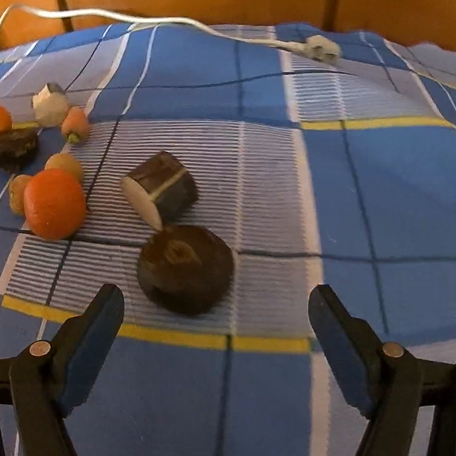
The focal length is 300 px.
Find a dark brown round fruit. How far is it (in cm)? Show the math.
Pixel: (185, 264)
Edge pixels: (143, 247), (228, 289)
Span in the image = sqrt((228 - 143)^2 + (289 - 247)^2) = 95 px
True span ≈ 4.2 cm
Depth = focal length * true span / span in the image = 300 * 4.2 / 95 = 13.3 cm
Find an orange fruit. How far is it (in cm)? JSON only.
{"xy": [54, 198], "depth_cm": 13.9}
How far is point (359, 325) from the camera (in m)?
0.078
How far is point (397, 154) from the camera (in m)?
0.186
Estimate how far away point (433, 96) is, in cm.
25.0
